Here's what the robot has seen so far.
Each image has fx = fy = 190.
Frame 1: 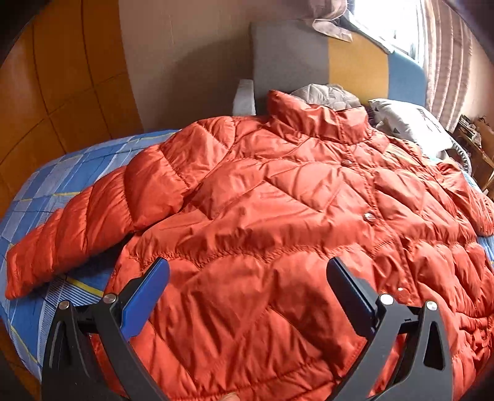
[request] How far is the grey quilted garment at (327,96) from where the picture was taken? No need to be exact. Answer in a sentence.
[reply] It's 624 millimeters away.
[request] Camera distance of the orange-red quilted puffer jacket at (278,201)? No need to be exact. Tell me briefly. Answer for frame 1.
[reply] About 178 millimeters.
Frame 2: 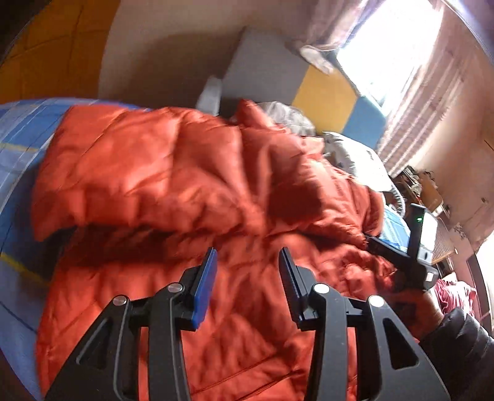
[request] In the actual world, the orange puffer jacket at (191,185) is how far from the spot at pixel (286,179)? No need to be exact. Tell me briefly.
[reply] Looks like 85 millimeters.
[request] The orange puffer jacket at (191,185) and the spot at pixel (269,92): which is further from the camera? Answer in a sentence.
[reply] That's the spot at pixel (269,92).
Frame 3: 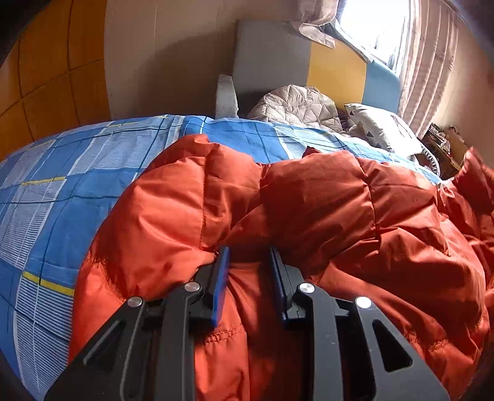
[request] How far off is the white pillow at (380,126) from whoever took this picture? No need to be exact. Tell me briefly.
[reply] Roughly 603 millimeters.
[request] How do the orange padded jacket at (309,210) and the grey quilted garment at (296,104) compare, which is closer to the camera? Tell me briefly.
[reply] The orange padded jacket.
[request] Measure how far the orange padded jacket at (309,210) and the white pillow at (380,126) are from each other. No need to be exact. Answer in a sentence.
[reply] It comes to 798 millimeters.
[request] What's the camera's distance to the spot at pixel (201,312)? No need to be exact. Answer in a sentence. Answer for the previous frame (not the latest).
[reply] The spot at pixel (201,312) sits about 73 millimeters away.
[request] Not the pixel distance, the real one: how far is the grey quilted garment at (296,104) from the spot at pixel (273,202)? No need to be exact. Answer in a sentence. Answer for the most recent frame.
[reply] I get 710 millimeters.
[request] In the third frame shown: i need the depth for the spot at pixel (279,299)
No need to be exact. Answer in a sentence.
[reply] It's roughly 77 millimeters from the lens.
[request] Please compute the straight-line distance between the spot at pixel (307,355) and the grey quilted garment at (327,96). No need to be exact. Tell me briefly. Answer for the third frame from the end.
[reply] Around 813 millimeters.
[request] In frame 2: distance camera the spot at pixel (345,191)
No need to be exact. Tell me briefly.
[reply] Around 294 millimeters.
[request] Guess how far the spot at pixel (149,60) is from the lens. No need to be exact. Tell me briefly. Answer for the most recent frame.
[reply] Looks like 847 millimeters.
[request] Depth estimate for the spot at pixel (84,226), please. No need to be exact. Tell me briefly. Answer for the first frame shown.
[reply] Maybe 164 millimeters.
